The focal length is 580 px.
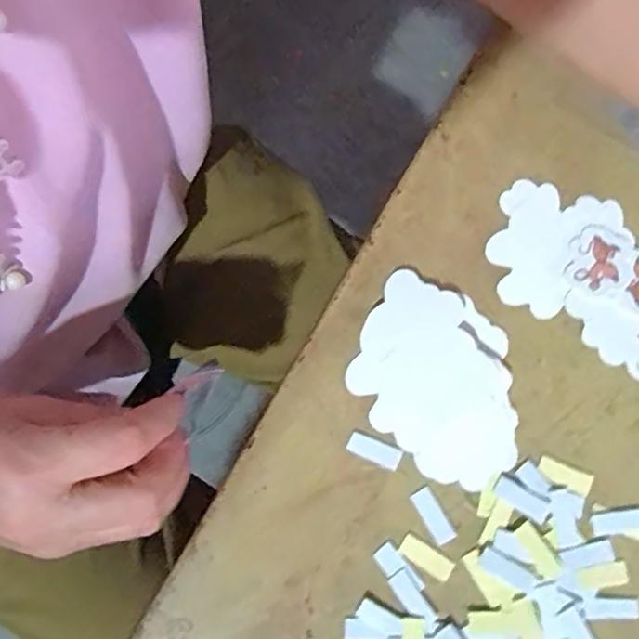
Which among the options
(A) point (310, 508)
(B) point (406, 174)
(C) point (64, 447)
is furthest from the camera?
(B) point (406, 174)

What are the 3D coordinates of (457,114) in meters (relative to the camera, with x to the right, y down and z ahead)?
(0.082, -0.121, 0.344)

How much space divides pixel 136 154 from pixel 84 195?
0.129 ft

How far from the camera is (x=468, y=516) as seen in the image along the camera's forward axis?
0.299 meters

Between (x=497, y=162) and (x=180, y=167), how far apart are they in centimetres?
20.5

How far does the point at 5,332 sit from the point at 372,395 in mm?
212

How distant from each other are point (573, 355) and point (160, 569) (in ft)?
1.017

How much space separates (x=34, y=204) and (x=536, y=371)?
0.277 metres

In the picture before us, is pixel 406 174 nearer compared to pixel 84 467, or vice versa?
pixel 84 467

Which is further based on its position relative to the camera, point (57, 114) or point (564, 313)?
point (564, 313)

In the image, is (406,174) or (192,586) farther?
(406,174)

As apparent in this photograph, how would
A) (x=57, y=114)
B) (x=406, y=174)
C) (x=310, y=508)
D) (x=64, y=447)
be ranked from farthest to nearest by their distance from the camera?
(x=406, y=174) → (x=310, y=508) → (x=57, y=114) → (x=64, y=447)

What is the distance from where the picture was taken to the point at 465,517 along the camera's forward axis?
0.299 meters

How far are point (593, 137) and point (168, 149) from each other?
256 mm

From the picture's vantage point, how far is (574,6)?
0.265 m

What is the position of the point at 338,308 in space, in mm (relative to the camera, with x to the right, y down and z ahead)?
(11, -6, 322)

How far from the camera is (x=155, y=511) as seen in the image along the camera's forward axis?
0.867ft

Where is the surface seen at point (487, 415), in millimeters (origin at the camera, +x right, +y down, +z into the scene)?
(88, 51, 305)

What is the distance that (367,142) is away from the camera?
1.179 metres

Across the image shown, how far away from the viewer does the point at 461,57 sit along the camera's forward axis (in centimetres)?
113.4

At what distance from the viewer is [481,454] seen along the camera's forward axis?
0.303 metres

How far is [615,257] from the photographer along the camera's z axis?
32.6 cm

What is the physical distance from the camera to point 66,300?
0.363m
